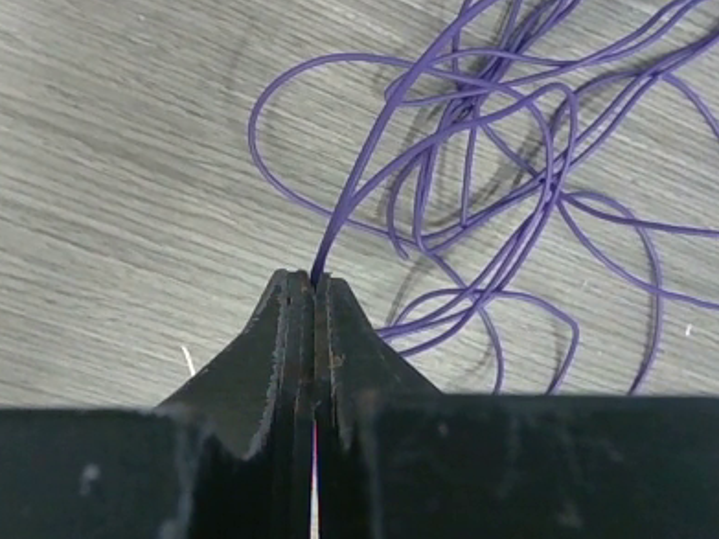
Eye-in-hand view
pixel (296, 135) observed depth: 0.209 metres
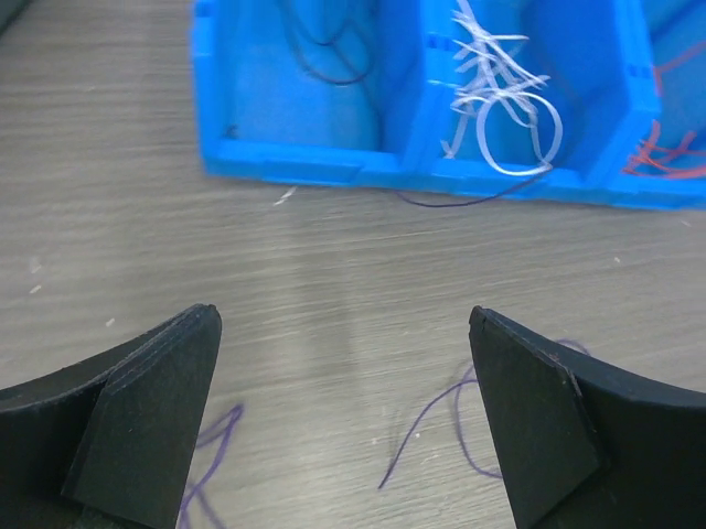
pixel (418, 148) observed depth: 0.301 metres
